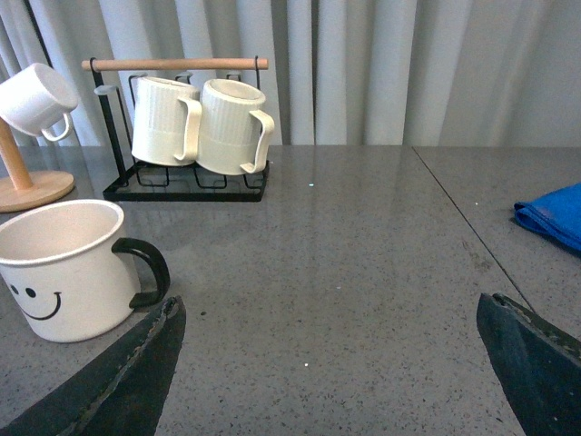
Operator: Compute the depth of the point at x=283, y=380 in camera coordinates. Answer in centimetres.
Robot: 26 cm
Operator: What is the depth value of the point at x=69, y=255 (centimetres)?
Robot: 25 cm
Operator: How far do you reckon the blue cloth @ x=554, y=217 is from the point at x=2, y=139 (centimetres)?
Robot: 71 cm
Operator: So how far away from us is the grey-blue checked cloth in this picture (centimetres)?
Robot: I can't find the grey-blue checked cloth in this picture.
